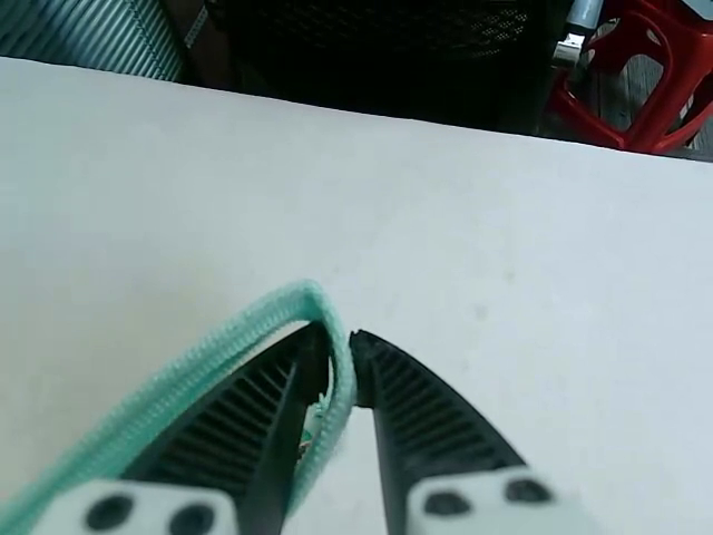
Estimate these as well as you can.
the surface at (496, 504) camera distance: 7 cm
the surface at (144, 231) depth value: 31 cm
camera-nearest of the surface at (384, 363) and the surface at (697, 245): the surface at (384, 363)
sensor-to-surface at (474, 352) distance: 28 cm
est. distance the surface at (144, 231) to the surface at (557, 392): 26 cm
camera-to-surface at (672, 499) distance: 26 cm
